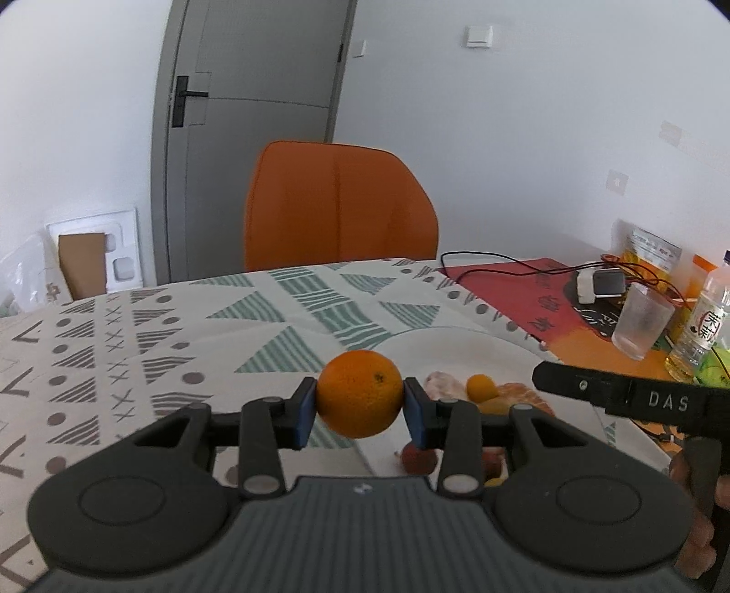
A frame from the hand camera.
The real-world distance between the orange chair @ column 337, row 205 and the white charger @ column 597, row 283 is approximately 56.6 cm.
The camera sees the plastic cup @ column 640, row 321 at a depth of 38.3 cm.
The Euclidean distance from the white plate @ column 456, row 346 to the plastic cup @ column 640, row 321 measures 34.5 cm.
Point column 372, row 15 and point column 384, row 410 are 172.7 cm apart.
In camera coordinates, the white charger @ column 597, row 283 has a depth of 52.0 cm.
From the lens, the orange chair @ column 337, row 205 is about 73.6 cm away.
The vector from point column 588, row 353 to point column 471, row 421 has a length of 41.9 cm.
